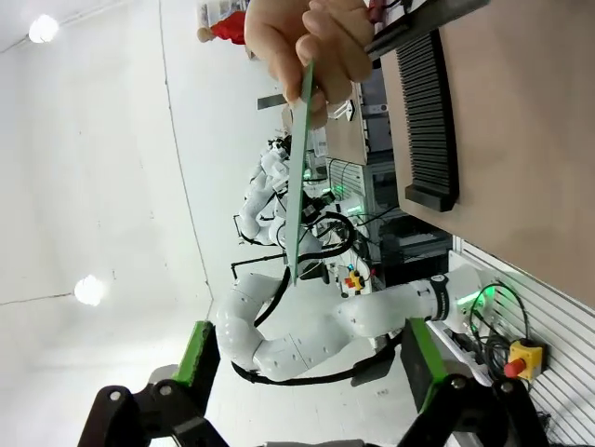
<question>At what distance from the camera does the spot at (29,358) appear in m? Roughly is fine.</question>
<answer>3.8</answer>
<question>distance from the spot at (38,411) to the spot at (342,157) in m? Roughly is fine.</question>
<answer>4.5</answer>
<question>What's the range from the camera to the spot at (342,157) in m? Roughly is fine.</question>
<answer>2.2</answer>
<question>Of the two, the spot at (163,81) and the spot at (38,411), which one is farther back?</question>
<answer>spot at (163,81)</answer>
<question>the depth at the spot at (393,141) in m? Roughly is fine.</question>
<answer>0.9</answer>
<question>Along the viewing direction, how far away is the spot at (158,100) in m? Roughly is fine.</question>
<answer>4.5</answer>
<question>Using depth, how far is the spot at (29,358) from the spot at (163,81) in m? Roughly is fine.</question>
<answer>4.8</answer>
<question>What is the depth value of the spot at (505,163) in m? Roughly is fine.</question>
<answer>0.5</answer>
